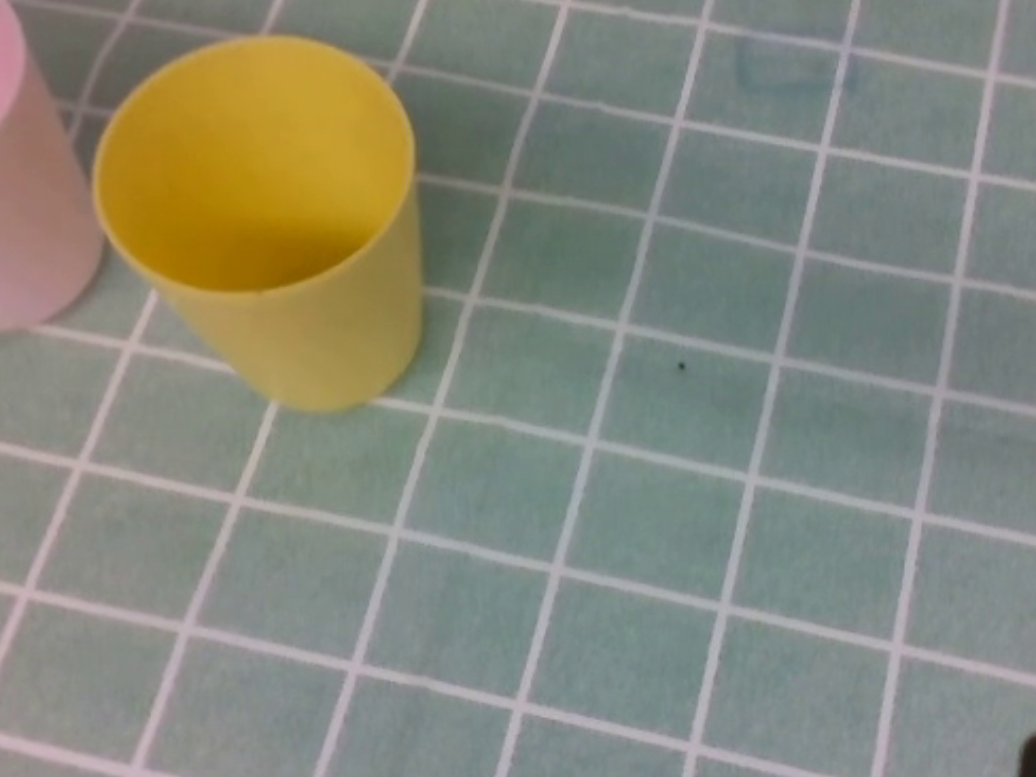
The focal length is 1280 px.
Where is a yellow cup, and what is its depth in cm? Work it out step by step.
Location: (257, 166)
Opposite edges: (160, 73), (417, 338)
Size in pixels = sqrt((417 - 160)^2 + (338 - 73)^2) = 369 px
True size: about 9.6 cm
Depth = focal length * true size / size in pixels = 1280 * 9.6 / 369 = 33.3 cm
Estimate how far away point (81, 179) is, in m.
0.377
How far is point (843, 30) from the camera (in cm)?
43.8
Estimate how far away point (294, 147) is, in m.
0.359
